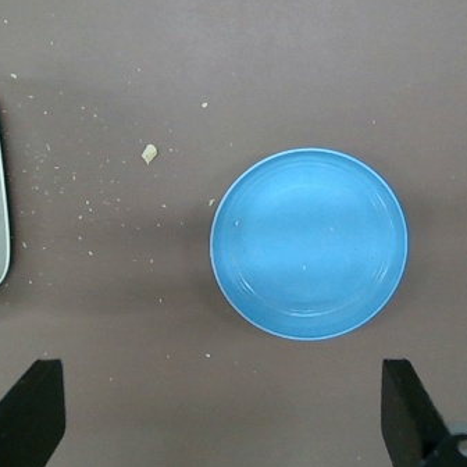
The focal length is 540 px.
Query: Test: the blue plate at (307, 230) width greater than 460 millimetres? Write 1 for yes and 0 for no.
Result: 0
